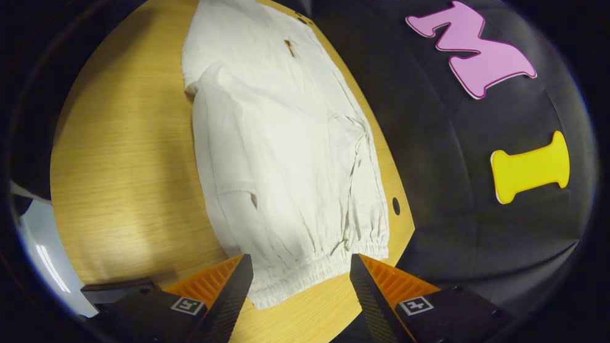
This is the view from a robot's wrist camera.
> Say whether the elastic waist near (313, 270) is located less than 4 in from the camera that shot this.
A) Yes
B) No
B
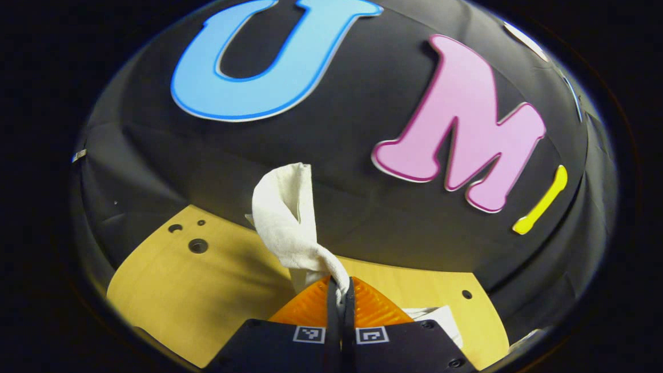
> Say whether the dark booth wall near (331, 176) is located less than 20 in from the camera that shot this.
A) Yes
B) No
A
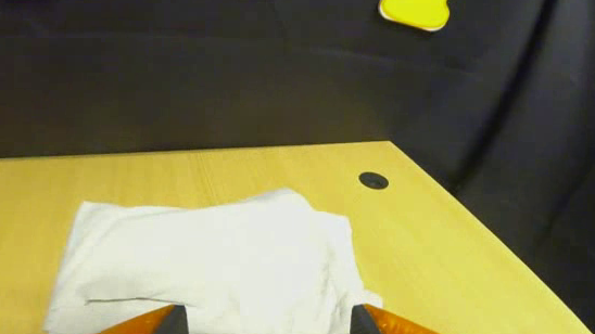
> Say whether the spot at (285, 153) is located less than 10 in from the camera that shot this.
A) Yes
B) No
B
